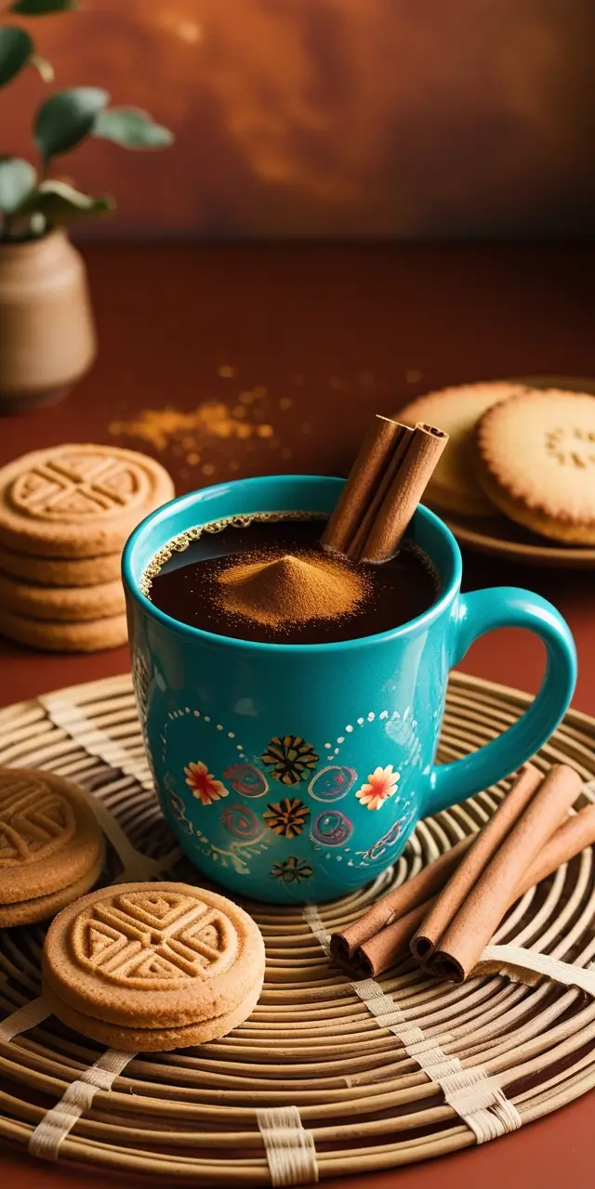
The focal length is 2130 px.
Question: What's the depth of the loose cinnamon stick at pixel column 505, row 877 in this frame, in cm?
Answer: ~57.9 cm

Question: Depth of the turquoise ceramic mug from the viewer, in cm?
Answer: ~54.6 cm

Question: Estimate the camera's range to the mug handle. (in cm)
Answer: ~59.5 cm

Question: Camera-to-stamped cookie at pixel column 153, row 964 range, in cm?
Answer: ~53.4 cm

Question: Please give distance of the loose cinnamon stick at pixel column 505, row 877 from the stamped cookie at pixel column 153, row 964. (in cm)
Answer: ~10.4 cm

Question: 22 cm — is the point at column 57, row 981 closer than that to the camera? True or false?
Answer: false

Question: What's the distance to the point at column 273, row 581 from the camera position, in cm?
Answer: ~56.7 cm

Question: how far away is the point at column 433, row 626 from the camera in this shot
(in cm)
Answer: ~55.7 cm

